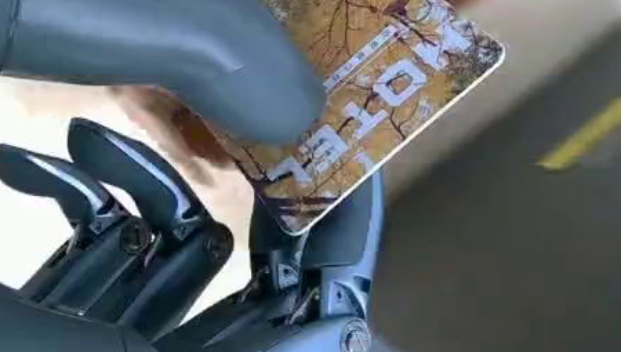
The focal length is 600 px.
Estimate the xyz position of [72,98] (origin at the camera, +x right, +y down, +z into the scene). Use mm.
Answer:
(-122, -40, 310)

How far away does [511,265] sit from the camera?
0.949 feet

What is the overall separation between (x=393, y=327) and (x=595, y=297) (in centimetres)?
9.6

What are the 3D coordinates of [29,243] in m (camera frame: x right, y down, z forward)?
(-0.154, 0.037, 0.325)

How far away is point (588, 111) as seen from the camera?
39.0cm

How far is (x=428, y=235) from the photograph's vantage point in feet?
1.175

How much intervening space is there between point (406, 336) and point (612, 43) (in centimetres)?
33.2

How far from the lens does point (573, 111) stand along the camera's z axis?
0.404 meters

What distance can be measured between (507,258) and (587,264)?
44mm

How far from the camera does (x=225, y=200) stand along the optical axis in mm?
367

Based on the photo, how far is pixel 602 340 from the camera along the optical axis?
0.217 m

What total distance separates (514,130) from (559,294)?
0.200 m

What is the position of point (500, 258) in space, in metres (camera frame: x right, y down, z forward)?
(0.096, 0.042, 0.299)

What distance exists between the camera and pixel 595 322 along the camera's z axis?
8.93 inches

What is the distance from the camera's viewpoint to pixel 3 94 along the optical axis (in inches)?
11.56

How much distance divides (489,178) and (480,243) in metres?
0.075

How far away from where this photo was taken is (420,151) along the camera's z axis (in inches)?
17.24
